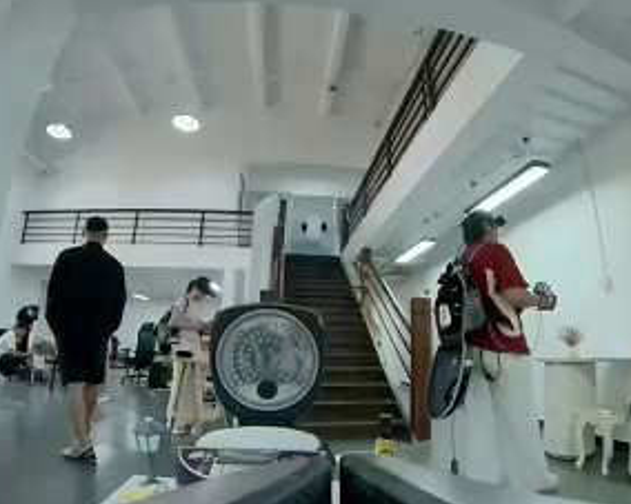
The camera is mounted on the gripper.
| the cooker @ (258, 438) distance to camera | 0.63 m |
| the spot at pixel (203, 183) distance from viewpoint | 5.89 m |
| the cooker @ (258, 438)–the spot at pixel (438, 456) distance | 2.20 m |
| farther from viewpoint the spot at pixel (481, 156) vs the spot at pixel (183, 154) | The spot at pixel (183, 154) |
